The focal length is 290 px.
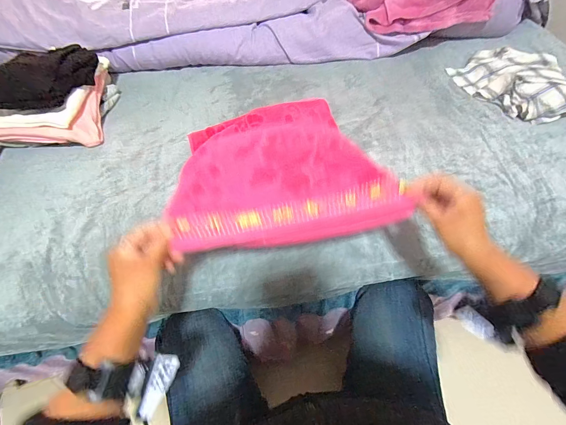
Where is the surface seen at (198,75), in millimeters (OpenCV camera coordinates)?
(-258, -419, 874)

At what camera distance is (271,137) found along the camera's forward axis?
0.591 metres

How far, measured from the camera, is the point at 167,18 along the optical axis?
0.807 meters

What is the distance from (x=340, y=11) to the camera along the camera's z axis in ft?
2.700

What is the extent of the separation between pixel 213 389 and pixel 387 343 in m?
0.310

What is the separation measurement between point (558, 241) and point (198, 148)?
0.720 metres

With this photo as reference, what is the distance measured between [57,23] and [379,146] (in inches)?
37.55

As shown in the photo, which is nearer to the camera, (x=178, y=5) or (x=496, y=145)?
(x=496, y=145)

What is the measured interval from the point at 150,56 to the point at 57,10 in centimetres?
27.8

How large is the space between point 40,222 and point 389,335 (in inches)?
27.63

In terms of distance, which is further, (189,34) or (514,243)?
(189,34)

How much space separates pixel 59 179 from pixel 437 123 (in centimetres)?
88.7

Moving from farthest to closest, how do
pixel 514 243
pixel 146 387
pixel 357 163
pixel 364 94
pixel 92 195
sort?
pixel 364 94
pixel 92 195
pixel 514 243
pixel 357 163
pixel 146 387

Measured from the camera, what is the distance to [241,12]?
84.3cm

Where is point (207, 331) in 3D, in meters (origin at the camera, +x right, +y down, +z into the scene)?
(-0.143, 0.226, 0.540)

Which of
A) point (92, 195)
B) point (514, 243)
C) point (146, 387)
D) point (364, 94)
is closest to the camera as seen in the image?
point (146, 387)

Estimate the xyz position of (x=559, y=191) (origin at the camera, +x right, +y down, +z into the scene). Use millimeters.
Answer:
(545, -41, 562)

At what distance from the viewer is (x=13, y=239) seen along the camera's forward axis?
1.772 ft

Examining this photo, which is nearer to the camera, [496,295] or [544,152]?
[496,295]

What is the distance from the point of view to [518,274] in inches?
12.75

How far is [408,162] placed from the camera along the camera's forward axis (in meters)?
0.630

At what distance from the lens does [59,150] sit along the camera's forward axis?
69.5cm

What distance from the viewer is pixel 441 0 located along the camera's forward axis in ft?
2.579
